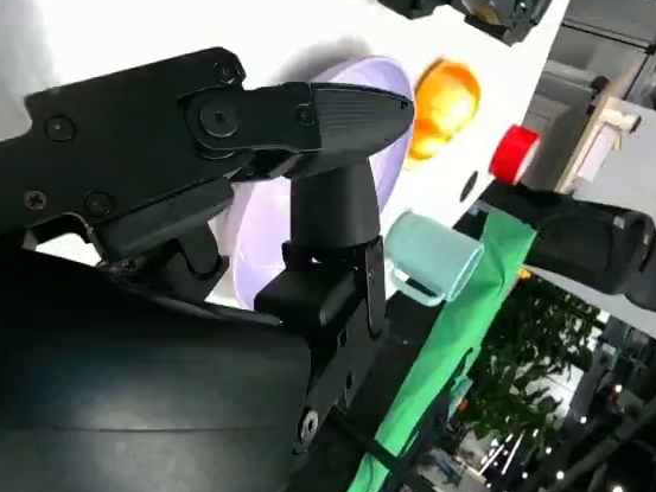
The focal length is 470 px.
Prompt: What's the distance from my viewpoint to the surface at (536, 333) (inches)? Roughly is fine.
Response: around 157 in

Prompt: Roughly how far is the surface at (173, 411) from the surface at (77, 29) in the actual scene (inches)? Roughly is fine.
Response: around 6 in

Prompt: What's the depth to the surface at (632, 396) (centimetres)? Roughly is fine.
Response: around 438 cm

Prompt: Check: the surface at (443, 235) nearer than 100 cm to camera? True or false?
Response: true

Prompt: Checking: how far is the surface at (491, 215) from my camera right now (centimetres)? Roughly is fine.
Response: around 121 cm

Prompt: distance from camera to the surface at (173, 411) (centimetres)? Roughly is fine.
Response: around 6 cm

